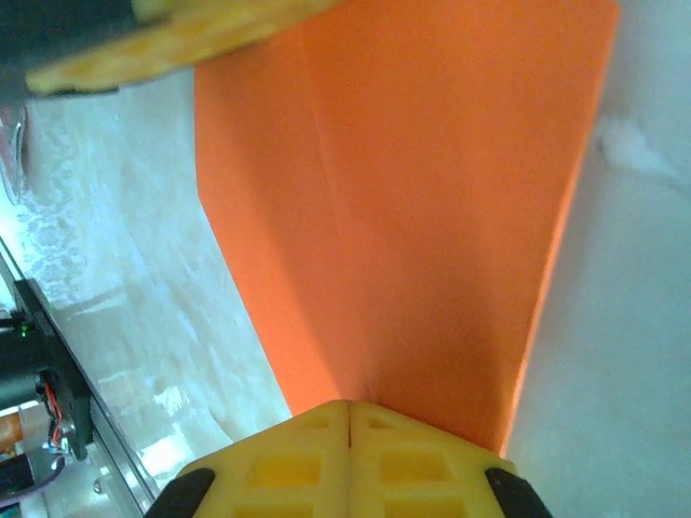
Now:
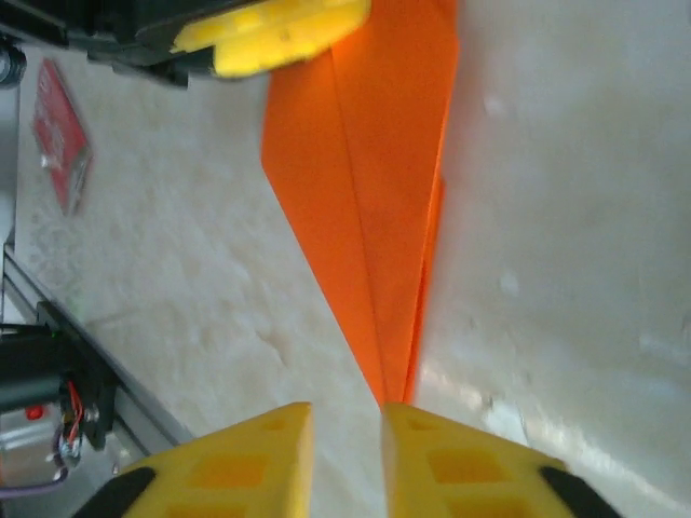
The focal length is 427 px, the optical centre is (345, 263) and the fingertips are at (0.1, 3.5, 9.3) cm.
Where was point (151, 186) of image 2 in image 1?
[84, 174]
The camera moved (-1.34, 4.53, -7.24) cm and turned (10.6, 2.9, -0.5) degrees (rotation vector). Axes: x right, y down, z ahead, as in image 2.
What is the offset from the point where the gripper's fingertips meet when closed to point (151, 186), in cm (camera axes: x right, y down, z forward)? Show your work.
Same point in image 1: (84, 174)
Lens distortion: small
Corrected for the turn = (84, 174) rotated by (-10.6, -2.9, 0.5) degrees = (60, 250)
Disparity in x = 60 - 151 = -91 px
Pixels from centre = 60 - 345 = -285 px
Depth = (focal length * move right - pixels from centre * move ahead) / disparity = (427 * (-1.34) - (-285) * (-7.24)) / (-91) = (-572.18 - 2063.4) / (-91) = -2635.58 / (-91) = 29.0 cm
Right of the camera: about -13.3 cm
Down from the camera: about -5.3 cm
From the fingertips = (right, down, depth) - fingertips = (-13.3, -5.3, 29.0) - (0.1, 3.5, 9.3) = (-13.4, -8.8, 19.7) cm
Is that point where the fingertips would close? no
